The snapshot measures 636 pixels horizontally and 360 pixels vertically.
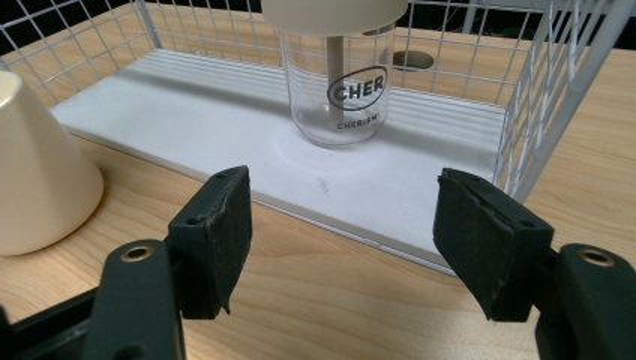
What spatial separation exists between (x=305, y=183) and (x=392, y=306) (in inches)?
3.55

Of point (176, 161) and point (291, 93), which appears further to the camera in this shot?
point (176, 161)

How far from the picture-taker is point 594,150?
0.233 metres

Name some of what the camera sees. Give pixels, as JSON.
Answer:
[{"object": "white wire rack", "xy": [554, 83]}]

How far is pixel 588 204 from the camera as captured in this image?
0.201 meters

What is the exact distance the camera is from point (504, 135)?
23.0 cm

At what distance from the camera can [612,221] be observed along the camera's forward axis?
0.192 meters

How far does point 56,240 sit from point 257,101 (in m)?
0.179

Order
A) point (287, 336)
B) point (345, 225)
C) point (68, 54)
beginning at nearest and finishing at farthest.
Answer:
1. point (287, 336)
2. point (345, 225)
3. point (68, 54)

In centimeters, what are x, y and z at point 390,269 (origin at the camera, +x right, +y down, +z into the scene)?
(4.1, 5.0, 18.3)

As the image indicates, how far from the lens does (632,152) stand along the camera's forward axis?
229 millimetres

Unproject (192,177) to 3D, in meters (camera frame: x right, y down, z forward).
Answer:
(-0.094, -0.001, 0.247)

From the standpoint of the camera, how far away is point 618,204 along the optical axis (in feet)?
0.654

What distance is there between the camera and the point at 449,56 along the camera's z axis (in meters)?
0.351

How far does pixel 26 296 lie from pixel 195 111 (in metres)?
0.172

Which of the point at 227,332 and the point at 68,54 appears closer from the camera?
the point at 227,332

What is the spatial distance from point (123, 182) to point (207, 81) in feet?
0.422

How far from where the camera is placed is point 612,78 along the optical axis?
0.968 feet
